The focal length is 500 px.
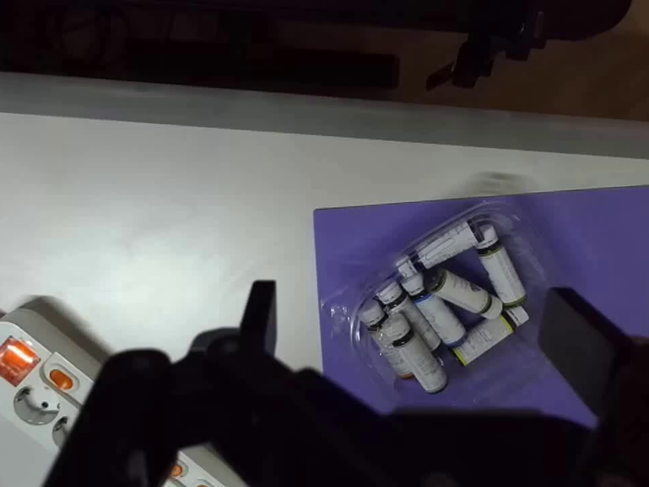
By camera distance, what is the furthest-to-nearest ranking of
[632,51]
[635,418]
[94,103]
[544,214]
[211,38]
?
[632,51], [211,38], [544,214], [94,103], [635,418]

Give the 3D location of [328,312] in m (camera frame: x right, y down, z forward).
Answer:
(0.004, 0.066, 0.470)

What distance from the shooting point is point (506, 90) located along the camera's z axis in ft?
4.66

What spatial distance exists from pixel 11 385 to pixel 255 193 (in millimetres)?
268

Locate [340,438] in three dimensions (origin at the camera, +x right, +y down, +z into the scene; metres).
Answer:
(0.003, 0.032, 0.080)

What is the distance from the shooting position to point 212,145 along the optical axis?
1.435 feet

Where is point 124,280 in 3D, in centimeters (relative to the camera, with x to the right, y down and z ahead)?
(-18.4, 3.4, 45.4)

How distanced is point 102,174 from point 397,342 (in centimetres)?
30.0

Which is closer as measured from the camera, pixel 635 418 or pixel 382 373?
pixel 635 418

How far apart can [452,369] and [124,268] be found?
0.32m

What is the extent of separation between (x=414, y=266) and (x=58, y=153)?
1.071 feet

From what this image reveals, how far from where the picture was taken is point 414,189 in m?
0.45

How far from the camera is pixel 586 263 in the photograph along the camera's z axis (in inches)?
18.65

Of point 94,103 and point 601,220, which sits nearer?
point 94,103

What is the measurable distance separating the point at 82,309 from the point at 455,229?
0.34m

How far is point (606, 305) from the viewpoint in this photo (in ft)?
1.59

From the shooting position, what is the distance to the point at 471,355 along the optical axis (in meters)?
0.46

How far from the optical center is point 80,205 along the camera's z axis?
439mm

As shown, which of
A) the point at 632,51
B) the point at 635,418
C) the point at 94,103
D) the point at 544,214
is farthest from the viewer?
the point at 632,51

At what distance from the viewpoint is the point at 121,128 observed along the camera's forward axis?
0.43m

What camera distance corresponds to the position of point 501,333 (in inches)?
17.64

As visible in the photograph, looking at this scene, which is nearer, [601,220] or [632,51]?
[601,220]

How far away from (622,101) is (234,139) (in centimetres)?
141.5
